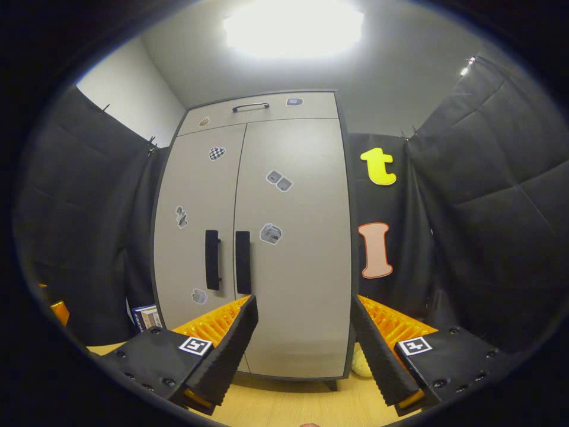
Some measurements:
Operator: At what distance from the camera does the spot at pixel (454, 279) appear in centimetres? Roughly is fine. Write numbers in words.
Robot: fifty-four centimetres
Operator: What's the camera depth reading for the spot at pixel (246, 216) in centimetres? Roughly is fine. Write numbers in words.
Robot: forty-one centimetres
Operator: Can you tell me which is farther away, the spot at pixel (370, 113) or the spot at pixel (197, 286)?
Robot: the spot at pixel (370, 113)
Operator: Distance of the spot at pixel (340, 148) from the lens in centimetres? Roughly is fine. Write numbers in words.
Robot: forty-two centimetres
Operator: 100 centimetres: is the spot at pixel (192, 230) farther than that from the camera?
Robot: nope
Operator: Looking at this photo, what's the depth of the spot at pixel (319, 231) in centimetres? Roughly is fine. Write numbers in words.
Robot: thirty-eight centimetres
